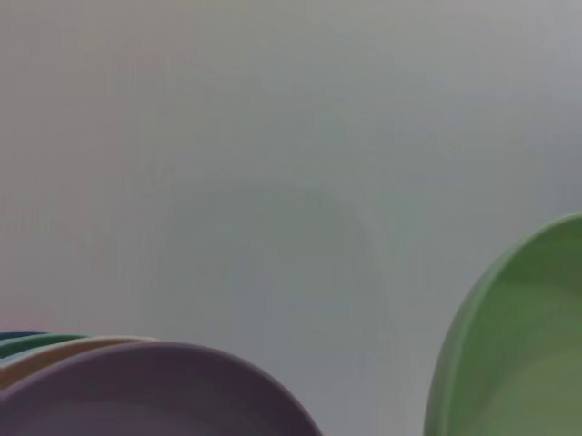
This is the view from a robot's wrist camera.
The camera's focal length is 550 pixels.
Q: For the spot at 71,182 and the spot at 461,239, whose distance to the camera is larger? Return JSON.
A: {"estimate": "spot at 461,239"}
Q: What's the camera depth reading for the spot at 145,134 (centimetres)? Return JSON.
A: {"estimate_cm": 42.3}
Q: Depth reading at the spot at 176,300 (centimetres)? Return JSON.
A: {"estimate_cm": 41.7}
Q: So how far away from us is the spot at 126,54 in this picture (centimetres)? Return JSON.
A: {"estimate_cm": 42.5}
